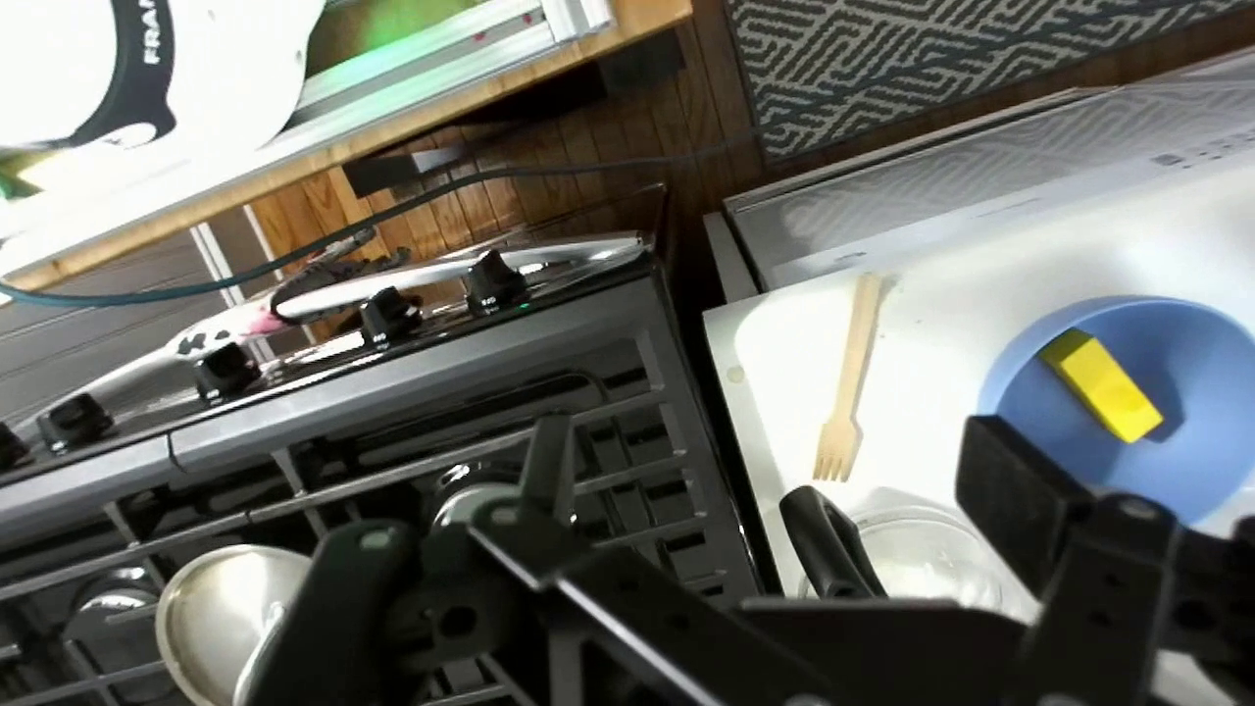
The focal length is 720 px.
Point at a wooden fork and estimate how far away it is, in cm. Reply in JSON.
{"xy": [852, 392], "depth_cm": 51.6}
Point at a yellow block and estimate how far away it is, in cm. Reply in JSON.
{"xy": [1103, 385], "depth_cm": 47.3}
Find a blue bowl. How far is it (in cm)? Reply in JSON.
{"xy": [1211, 392], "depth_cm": 45.8}
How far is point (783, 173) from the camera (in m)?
1.353
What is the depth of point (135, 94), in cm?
46.4
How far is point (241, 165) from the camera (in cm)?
49.0
